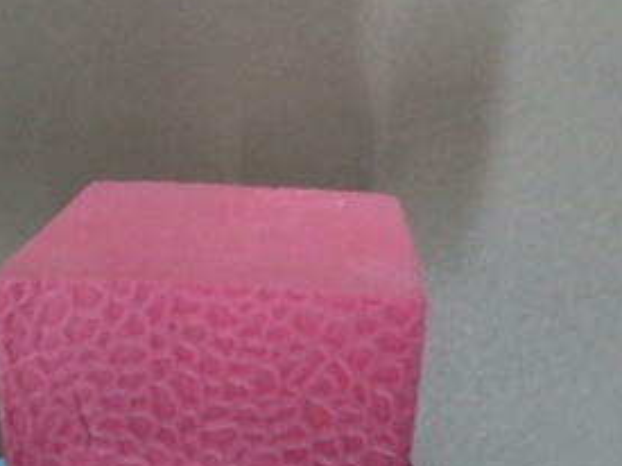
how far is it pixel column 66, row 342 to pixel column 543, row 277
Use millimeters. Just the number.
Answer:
116
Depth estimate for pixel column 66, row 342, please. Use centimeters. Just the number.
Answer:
11.7
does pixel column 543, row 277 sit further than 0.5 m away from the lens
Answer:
No
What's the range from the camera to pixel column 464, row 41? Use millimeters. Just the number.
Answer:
182
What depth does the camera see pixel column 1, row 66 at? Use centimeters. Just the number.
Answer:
18.3
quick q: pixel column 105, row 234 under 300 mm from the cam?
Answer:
Yes
